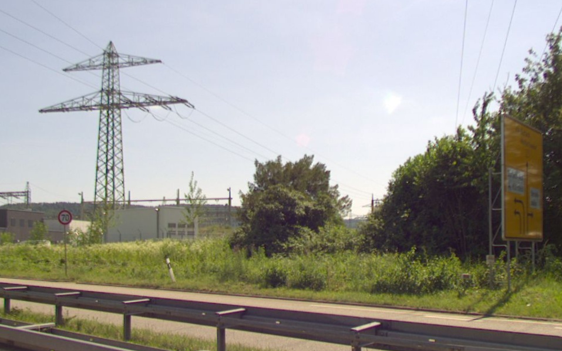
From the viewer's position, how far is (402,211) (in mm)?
27231

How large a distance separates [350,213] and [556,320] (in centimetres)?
2338

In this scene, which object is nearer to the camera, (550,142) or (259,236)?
(550,142)

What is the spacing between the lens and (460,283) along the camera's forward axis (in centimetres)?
1741

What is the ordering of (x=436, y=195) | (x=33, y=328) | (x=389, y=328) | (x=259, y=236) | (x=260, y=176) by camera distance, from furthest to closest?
1. (x=260, y=176)
2. (x=259, y=236)
3. (x=436, y=195)
4. (x=389, y=328)
5. (x=33, y=328)

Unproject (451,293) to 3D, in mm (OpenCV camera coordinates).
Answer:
(4948, 3331, 16920)

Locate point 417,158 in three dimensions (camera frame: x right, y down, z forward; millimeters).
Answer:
(6384, -750, 27812)

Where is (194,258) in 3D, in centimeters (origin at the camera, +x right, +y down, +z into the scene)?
(-442, 414, 2959)

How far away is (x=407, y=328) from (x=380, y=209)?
668 inches

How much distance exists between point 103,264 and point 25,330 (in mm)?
25165

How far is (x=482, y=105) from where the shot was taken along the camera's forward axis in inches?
972

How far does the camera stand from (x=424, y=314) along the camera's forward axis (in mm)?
14846

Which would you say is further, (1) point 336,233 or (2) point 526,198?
(1) point 336,233

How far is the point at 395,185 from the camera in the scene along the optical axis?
28.1 meters

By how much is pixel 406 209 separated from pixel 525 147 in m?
10.0

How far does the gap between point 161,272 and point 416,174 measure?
40.1 feet

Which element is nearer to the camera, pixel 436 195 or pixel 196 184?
pixel 436 195

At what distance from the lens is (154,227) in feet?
143

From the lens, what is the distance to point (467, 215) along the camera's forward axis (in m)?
25.3

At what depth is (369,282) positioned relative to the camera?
18.7 metres

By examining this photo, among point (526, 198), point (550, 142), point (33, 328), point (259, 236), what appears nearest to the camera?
point (33, 328)

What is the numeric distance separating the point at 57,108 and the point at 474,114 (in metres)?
55.4

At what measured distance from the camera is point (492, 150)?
25419mm
